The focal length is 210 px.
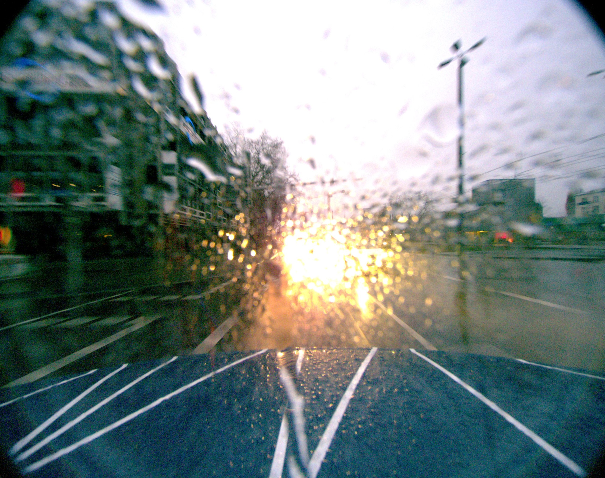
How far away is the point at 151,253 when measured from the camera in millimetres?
23429

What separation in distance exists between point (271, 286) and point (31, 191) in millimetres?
22101

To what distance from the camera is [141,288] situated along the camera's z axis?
8.22m

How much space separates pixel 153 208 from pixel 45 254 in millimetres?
15936

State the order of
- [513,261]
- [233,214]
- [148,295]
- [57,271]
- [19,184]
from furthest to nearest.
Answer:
[233,214], [19,184], [57,271], [513,261], [148,295]

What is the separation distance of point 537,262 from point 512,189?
47.7 meters

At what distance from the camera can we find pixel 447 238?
58.7 metres

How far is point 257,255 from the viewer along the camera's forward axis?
22.9 metres

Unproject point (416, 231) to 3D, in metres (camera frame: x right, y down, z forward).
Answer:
(39.57, -3.56, 74.29)

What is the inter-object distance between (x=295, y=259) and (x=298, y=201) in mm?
17815

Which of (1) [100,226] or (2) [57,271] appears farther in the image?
(1) [100,226]

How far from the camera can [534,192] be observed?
4489cm

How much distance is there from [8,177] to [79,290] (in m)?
15.6

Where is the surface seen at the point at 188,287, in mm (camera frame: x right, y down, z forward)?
(-4585, 1824, 8464)

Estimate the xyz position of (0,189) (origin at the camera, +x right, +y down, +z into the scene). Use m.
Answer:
(-23.40, -4.01, 16.39)

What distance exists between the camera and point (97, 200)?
16519 mm

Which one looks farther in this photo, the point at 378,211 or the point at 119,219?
the point at 378,211

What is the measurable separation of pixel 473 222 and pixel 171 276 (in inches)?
2396

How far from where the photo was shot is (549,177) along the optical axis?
15.9 metres

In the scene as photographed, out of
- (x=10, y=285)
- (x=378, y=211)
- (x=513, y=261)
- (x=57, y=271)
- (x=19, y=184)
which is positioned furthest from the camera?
(x=378, y=211)

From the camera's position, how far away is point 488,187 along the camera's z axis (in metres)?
45.6

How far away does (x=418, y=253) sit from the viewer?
732 inches

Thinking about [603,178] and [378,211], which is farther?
[378,211]
